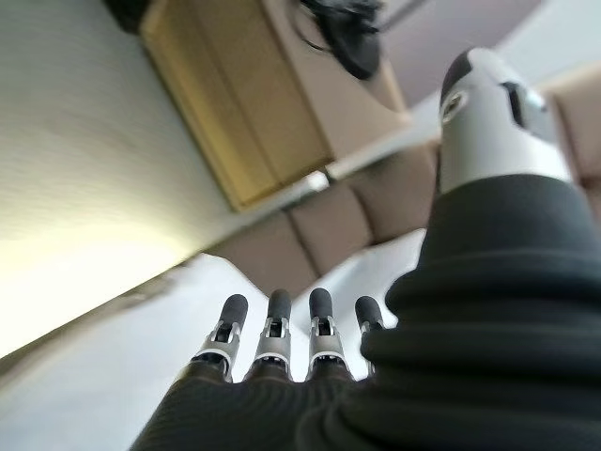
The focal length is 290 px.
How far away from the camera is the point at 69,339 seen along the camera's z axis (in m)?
0.31

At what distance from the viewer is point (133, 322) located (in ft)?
1.14

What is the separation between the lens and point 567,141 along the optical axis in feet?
1.68

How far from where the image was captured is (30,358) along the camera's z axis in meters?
0.29

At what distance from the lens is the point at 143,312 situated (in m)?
0.36

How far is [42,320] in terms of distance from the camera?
1.449ft
